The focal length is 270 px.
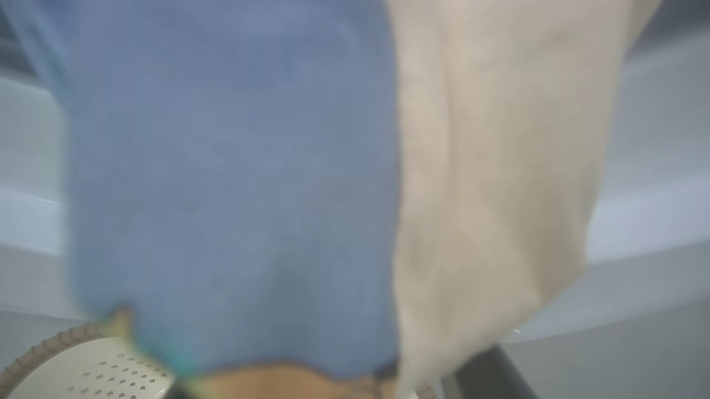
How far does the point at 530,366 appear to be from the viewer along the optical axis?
11.86 inches

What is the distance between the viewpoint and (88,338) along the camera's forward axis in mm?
158

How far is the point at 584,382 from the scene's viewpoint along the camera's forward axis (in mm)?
293
